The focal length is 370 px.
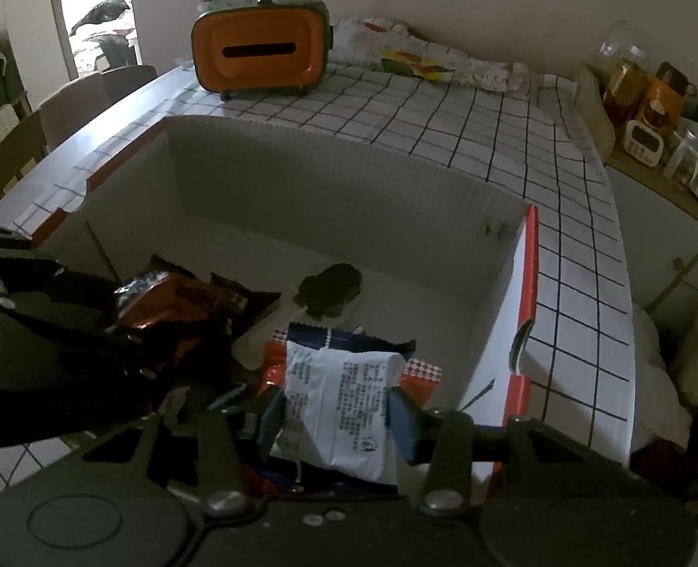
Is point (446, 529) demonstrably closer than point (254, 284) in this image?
Yes

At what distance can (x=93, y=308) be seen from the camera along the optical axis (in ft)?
0.520

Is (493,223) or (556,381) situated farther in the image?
(556,381)

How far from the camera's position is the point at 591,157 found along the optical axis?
0.453m

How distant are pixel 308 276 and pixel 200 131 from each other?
0.140m

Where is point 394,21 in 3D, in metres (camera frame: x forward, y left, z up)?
(0.692, -0.109, 0.609)

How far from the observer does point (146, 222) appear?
0.865 ft

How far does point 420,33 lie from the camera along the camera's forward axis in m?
0.697

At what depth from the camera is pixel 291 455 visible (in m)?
0.137

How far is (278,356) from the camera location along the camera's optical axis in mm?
205

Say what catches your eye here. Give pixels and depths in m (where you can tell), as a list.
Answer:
- jars [642, 95]
- white-and-navy printed packet [345, 402]: 0.148 m
- orange tissue holder [261, 55]: 0.426 m
- checked tablecloth [444, 120]: 0.471 m

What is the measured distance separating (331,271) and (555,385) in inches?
7.60

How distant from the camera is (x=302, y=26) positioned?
0.399 m

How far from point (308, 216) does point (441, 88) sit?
427mm

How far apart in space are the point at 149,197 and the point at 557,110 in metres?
0.658

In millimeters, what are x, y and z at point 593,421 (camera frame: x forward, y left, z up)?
(223, -189, -101)

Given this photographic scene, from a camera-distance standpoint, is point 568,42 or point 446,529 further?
point 568,42

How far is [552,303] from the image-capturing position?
289mm
